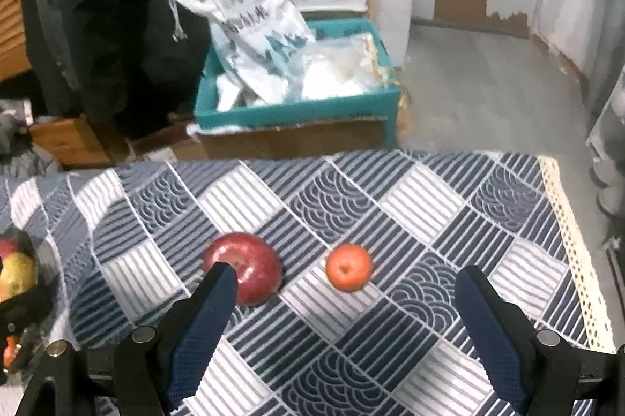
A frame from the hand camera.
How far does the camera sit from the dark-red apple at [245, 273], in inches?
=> Looks like 10.6 in.
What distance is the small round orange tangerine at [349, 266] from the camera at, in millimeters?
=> Its depth is about 294 mm.
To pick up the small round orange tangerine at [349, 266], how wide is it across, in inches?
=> Close to 1.8 in.
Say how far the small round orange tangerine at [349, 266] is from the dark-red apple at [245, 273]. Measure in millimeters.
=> Close to 93 mm.
